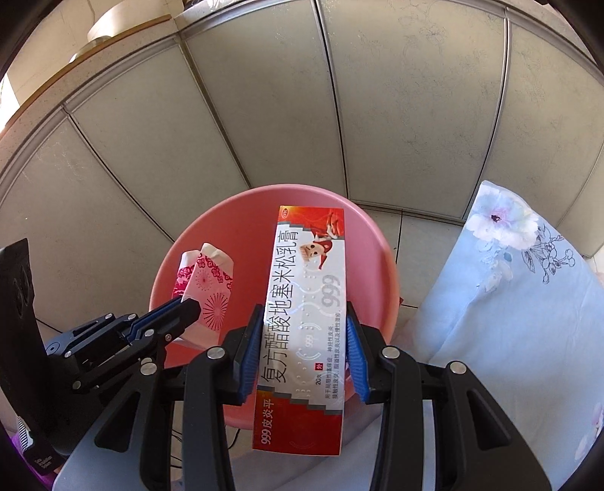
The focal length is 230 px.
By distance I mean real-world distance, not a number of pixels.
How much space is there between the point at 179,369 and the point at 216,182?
716mm

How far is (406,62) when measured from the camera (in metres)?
0.33

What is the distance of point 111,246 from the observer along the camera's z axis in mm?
391

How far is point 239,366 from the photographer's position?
0.07 m

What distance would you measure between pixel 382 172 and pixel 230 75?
507mm

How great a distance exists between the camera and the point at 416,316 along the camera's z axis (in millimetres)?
155

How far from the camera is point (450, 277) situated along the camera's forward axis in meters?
0.16

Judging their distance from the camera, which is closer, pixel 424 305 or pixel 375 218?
pixel 424 305

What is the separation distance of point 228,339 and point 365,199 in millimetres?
718

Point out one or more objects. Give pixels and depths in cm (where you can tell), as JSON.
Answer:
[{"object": "floral cloth", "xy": [509, 302]}, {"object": "box", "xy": [305, 321], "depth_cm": 10.5}]

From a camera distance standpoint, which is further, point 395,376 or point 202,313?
point 202,313

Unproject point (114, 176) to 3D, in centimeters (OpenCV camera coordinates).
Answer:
(-41.2, -16.1, 36.6)

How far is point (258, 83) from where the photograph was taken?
1.576ft

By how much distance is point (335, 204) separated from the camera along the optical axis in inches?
8.34

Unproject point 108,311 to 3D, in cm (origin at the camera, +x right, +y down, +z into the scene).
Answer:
(-45.6, 14.5, 39.1)

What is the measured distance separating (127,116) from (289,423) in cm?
60.0

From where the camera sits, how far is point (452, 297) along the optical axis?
0.475 ft

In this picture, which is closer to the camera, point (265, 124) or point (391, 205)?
point (265, 124)
